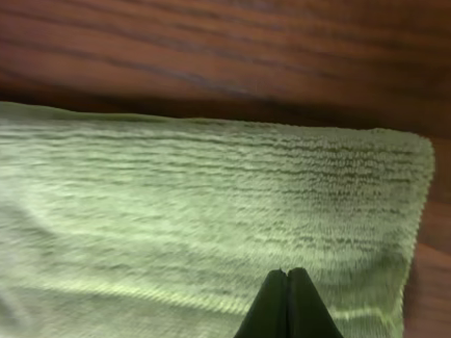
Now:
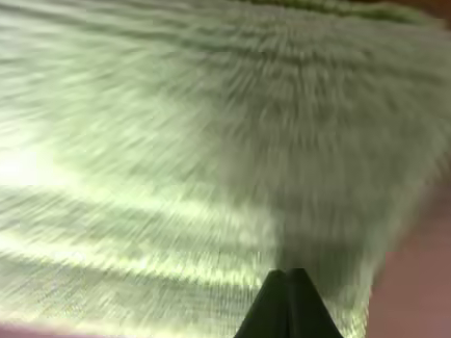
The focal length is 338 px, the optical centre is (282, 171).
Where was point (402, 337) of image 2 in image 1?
out of view
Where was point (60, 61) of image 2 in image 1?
[192, 233]
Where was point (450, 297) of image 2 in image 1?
out of view
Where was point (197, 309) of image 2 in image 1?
out of view
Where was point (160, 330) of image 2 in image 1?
out of view
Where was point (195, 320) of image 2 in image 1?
out of view
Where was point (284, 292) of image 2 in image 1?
on the gripper
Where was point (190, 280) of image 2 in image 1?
out of view
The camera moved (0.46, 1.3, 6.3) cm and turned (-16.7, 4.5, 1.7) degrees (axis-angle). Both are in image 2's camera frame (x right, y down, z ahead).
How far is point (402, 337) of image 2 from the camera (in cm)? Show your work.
Same point in image 1: out of view, so can't triangulate
Depth by eye ≈ 13.0 cm
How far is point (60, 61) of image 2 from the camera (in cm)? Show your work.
Same point in image 1: (192, 233)
Lens distortion: small
Corrected for the turn = (192, 233) rotated by (16.7, -4.5, -1.7) degrees = (164, 137)
Shift in x = 164 - 60 = 104 px
Pixels from centre = 164 - 282 = -118 px
Depth = (focal length × move right - pixels from centre × move ahead) / shift = (338 × 0.46 - (-118) × 6.3) / 104 = (155.48 - (-743.4)) / 104 = 898.88 / 104 = 8.6 cm
